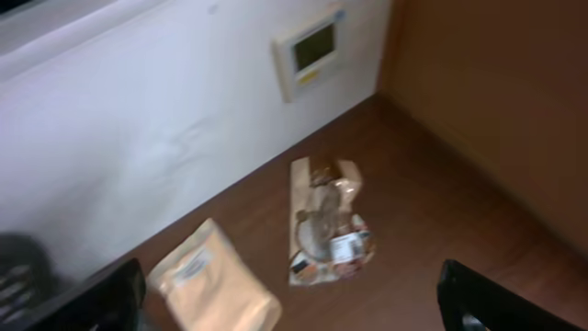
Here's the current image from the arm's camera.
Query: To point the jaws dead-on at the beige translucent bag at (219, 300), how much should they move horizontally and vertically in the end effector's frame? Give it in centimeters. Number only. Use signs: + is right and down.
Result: [-12.0, 33.0]
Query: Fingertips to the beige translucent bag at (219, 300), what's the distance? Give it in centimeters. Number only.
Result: 44.7
